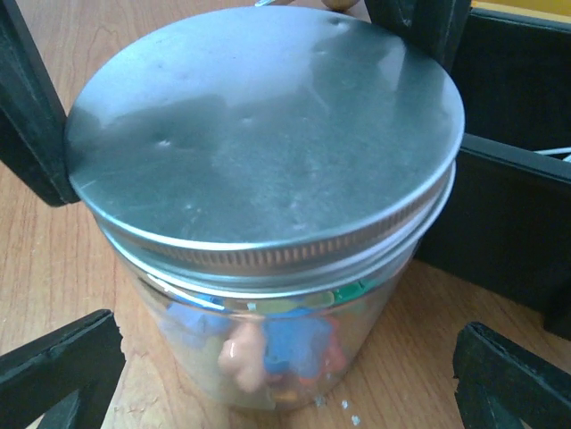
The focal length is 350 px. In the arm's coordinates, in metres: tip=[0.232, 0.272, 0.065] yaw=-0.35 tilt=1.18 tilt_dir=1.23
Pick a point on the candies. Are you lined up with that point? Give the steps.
Candies: at (277, 344)
Where the gripper would land, going straight down: (289, 337)
Gap right in the image: about -0.003 m
Gap up in the image: about -0.006 m
Image right, in the arm's axes = (cos(yaw), sin(yaw)) = (cos(-0.35), sin(-0.35)) = (0.939, -0.343)
Image up, in the arm's axes = (-sin(yaw), cos(yaw)) = (0.343, 0.939)
Move = gap right * image right + gap up * image up = -0.003 * (0.939, -0.343) + (-0.006) * (0.343, 0.939) = (-0.005, -0.005) m
Target = tip + move = (0.232, 0.272) + (-0.005, -0.005) = (0.227, 0.267) m
Length of the move = sqrt((-0.005)^2 + (-0.005)^2) = 0.007 m
Lined up (within 0.02 m)? 0.007 < 0.02, so yes
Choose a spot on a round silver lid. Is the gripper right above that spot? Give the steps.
Round silver lid: at (267, 124)
Where the gripper would land, going straight down: (289, 337)
Gap right in the image: about -0.004 m
Gap up in the image: about 0.020 m
Image right, in the arm's axes = (cos(yaw), sin(yaw)) = (cos(-0.35), sin(-0.35)) = (0.939, -0.343)
Image up, in the arm's axes = (-sin(yaw), cos(yaw)) = (0.343, 0.939)
Move = gap right * image right + gap up * image up = -0.004 * (0.939, -0.343) + 0.020 * (0.343, 0.939) = (0.003, 0.020) m
Target = tip + move = (0.232, 0.272) + (0.003, 0.020) = (0.235, 0.292) m
Length of the move = sqrt(0.003^2 + 0.020^2) = 0.02022 m
Lined up (within 0.02 m)? 0.02022 >= 0.02, so no
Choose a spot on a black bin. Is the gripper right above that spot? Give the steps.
Black bin: at (500, 206)
Where the gripper would land, going straight down: (289, 337)
Gap right in the image: about 0.074 m
Gap up in the image: about 0.046 m
Image right, in the arm's axes = (cos(yaw), sin(yaw)) = (cos(-0.35), sin(-0.35)) = (0.939, -0.343)
Image up, in the arm's axes = (-sin(yaw), cos(yaw)) = (0.343, 0.939)
Move = gap right * image right + gap up * image up = 0.074 * (0.939, -0.343) + 0.046 * (0.343, 0.939) = (0.085, 0.018) m
Target = tip + move = (0.232, 0.272) + (0.085, 0.018) = (0.317, 0.290) m
Length of the move = sqrt(0.085^2 + 0.018^2) = 0.087 m
Lined up (within 0.02 m)? 0.087 >= 0.02, so no
